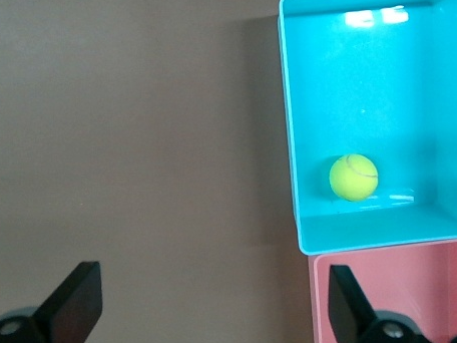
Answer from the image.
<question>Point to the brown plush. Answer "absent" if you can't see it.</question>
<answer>absent</answer>
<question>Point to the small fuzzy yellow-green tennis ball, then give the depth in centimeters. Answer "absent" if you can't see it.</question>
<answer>353,176, 53.3 cm</answer>
